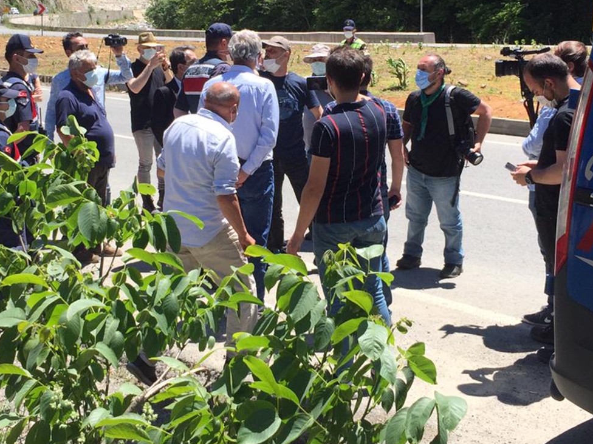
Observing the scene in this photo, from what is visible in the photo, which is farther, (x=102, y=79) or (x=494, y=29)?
(x=494, y=29)

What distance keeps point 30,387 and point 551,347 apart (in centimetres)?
361

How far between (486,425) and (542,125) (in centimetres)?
205

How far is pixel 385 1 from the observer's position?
1784 inches

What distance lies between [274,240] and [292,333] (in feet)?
15.8

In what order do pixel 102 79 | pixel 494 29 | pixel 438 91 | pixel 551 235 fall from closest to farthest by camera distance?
pixel 551 235
pixel 438 91
pixel 102 79
pixel 494 29

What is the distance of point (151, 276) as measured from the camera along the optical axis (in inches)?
101

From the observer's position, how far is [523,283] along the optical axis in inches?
257

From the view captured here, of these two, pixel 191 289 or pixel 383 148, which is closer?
pixel 191 289

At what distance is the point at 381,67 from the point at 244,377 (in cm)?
2215

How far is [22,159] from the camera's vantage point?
389 cm

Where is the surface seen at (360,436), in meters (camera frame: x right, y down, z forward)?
(0.17, 0.58, 2.31)

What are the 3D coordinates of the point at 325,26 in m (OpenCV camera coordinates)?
(1.72, -11.75, 48.81)

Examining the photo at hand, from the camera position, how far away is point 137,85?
25.0 ft

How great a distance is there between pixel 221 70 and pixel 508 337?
293cm

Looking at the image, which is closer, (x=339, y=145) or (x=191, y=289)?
(x=191, y=289)

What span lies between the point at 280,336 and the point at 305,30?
51.7 metres

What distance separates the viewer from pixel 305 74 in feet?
78.1

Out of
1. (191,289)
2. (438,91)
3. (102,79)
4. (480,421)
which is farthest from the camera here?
(102,79)

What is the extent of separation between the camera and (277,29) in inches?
2086

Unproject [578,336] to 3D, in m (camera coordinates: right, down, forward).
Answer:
(1.17, 0.47, 3.53)

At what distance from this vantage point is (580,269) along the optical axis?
3.50 m

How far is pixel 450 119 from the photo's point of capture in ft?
21.4
